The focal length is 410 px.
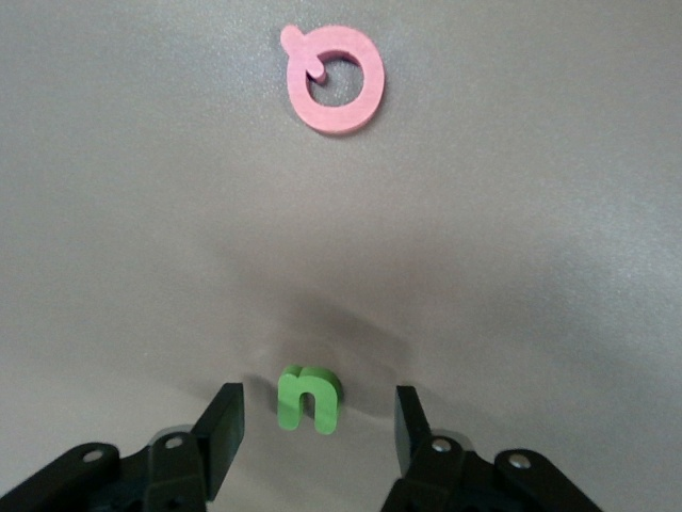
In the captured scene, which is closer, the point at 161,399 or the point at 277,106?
the point at 277,106

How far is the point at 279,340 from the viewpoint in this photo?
16.2 cm

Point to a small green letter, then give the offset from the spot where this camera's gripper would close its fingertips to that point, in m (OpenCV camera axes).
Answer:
(326, 393), offset (0.004, -0.012, -0.008)

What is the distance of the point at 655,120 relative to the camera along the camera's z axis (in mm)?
134

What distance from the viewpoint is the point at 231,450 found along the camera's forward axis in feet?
0.48

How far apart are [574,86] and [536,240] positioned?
5.1 cm

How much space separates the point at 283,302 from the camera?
15.9 cm

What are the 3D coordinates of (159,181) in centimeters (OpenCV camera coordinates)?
(-6.9, -2.9, 15.3)

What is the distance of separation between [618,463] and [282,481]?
0.443 feet

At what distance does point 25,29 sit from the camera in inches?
5.77

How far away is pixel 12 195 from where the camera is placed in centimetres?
16.0

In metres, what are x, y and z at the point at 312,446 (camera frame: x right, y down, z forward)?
(-0.013, 0.077, 0.171)

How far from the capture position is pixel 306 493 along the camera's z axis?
0.18 metres

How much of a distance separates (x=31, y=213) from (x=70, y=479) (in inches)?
4.32

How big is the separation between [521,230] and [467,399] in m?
0.07

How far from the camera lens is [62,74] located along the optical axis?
149 mm
